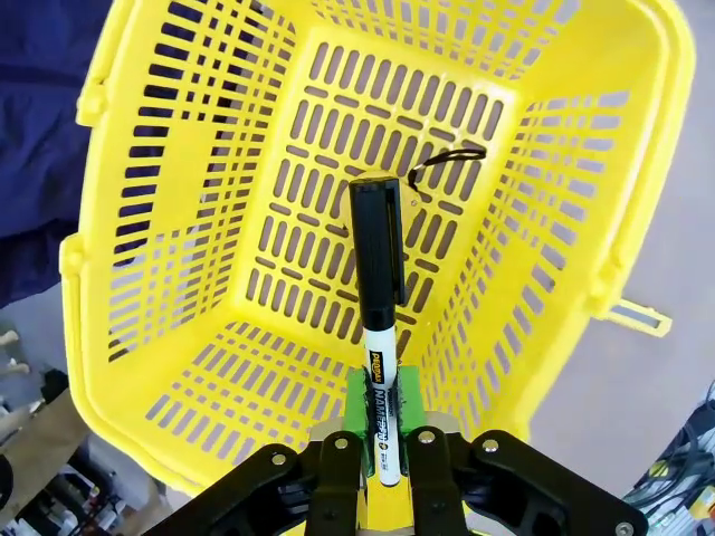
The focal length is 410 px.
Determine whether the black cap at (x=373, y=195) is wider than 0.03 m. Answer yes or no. No
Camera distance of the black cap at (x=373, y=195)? Around 11.5 cm
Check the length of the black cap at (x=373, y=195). Around 4.7 cm
